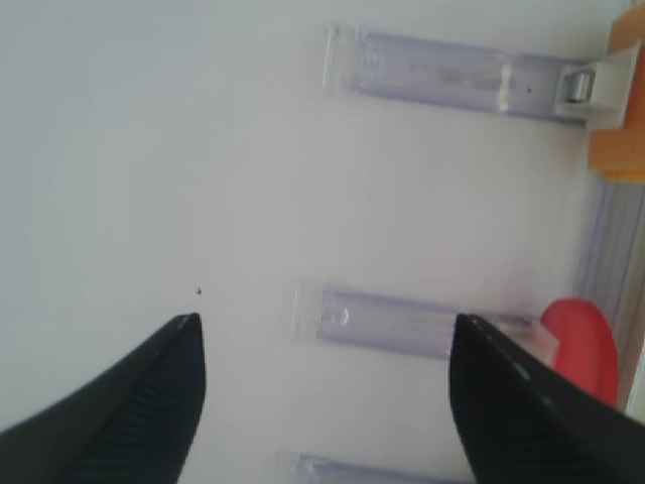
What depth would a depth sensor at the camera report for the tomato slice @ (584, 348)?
~0.240 meters

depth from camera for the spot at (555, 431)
~0.072 meters

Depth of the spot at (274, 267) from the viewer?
~0.313 meters

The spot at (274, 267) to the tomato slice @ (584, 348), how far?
~0.176 meters

